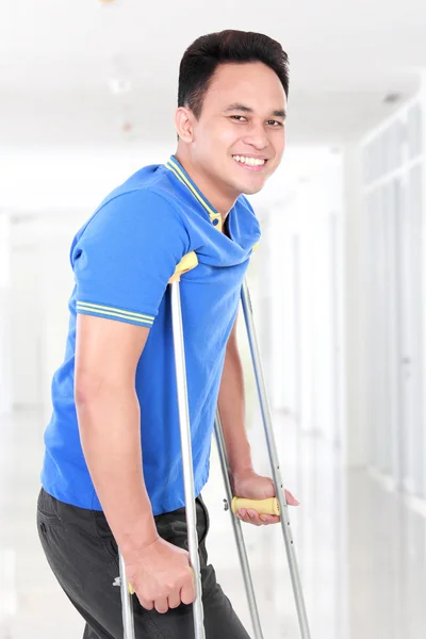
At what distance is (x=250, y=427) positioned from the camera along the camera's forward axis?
12164mm

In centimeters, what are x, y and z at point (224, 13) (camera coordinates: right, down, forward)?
(7, -183, 568)

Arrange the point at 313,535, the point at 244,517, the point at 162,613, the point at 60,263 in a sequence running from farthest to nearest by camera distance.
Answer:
the point at 60,263
the point at 313,535
the point at 244,517
the point at 162,613

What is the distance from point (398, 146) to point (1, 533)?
14.9 ft

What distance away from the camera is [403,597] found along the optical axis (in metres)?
4.57

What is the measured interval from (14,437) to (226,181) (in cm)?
1108

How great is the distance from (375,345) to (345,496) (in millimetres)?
2081

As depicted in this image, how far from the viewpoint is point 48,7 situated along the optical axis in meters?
5.53

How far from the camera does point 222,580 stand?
486cm

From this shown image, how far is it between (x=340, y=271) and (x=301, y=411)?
3.82 metres

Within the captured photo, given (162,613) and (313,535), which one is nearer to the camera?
(162,613)

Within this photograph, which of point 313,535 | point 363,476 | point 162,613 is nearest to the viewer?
point 162,613

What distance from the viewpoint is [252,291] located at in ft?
39.1

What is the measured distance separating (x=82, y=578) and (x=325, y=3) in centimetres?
447

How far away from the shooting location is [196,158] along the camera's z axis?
1.69 meters

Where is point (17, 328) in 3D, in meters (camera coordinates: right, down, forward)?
(-3.63, 0.17, 17.69)

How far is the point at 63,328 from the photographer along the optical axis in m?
13.0

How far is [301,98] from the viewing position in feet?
25.8

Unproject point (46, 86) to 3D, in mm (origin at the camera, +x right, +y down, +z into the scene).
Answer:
(-1298, -1812, 7418)

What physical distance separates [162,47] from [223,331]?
16.3 ft

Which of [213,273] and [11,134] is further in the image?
[11,134]

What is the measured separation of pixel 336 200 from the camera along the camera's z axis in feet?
35.1

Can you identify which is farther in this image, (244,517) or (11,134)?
(11,134)
